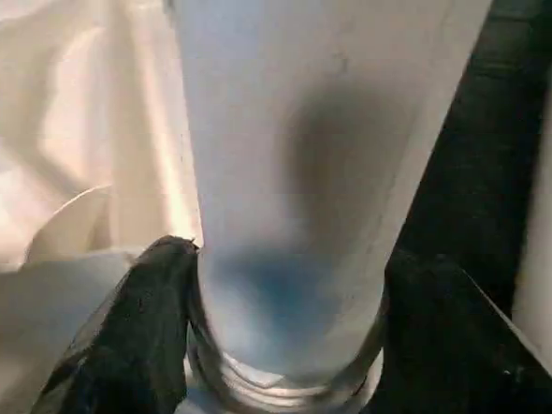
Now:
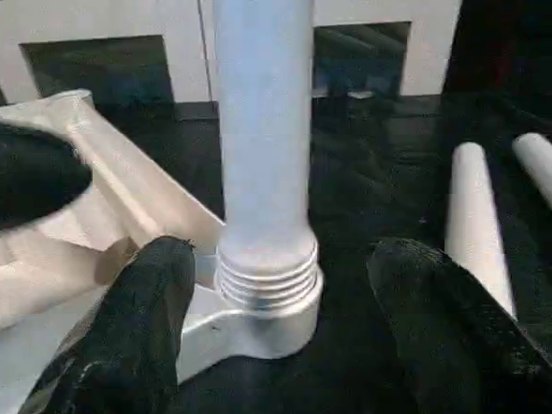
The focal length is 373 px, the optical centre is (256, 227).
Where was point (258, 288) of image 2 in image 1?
moved
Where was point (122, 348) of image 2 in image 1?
on the gripper
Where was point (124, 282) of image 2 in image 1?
on the gripper
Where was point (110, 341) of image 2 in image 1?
on the gripper
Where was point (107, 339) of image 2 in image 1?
on the gripper
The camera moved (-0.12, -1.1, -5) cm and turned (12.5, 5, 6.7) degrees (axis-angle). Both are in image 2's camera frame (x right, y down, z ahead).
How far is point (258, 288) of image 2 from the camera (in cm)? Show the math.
In image 1: it moved, so can't triangulate
Depth: about 16.3 cm
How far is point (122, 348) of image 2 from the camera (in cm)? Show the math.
In image 1: it moves with the camera, so can't triangulate
Depth: about 6.0 cm
